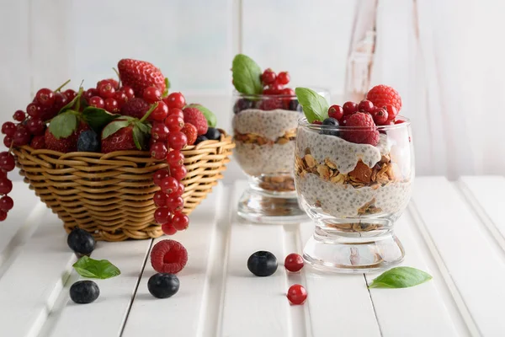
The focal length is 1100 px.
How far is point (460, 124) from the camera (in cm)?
86.7
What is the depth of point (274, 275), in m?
0.62
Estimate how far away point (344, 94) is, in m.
0.86
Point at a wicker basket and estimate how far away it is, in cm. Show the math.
Location: (116, 185)
Endpoints: (32, 189), (220, 177)
Size in pixels = sqrt((220 - 32)**2 + (189 - 177)**2) = 188 px
True size ~ 11.2 cm
Distance = focal length * true size / size in pixels = 1100 * 11.2 / 188 = 65.5 cm
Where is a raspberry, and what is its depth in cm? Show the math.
Location: (168, 257)
Endpoints: (151, 257), (187, 256)
Size in pixels = sqrt((187 - 151)**2 + (257 - 256)**2) = 36 px
True size ~ 2.0 cm
Distance = focal length * true size / size in pixels = 1100 * 2.0 / 36 = 61.1 cm
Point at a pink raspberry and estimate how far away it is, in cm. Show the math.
Location: (363, 130)
Endpoints: (347, 120), (378, 140)
Size in pixels = sqrt((378 - 347)**2 + (140 - 120)**2) = 37 px
True size ~ 2.0 cm
Distance = focal length * true size / size in pixels = 1100 * 2.0 / 37 = 59.5 cm
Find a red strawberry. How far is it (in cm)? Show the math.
Location: (140, 75)
Endpoints: (118, 66), (166, 87)
Size in pixels = sqrt((166 - 118)**2 + (87 - 66)**2) = 52 px
True size ~ 3.1 cm
Distance = focal length * true size / size in pixels = 1100 * 3.1 / 52 = 65.6 cm
